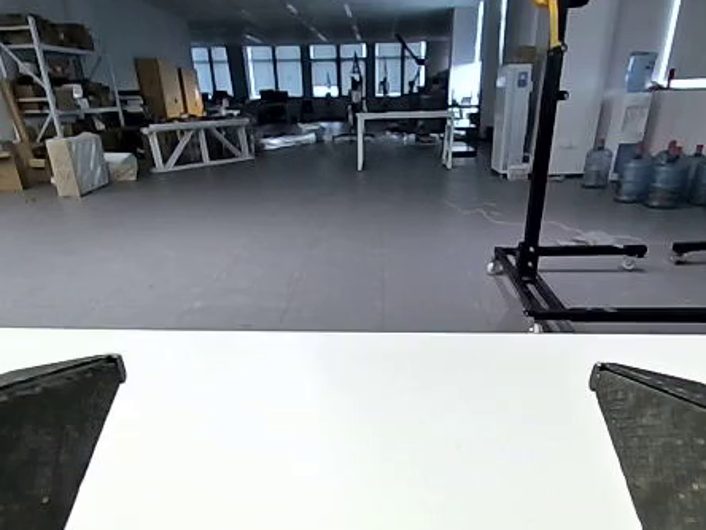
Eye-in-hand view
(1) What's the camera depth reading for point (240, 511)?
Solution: Around 0.271m
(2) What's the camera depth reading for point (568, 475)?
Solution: Around 0.287m
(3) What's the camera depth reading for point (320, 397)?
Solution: Around 0.381m
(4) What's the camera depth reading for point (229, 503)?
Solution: Around 0.277m
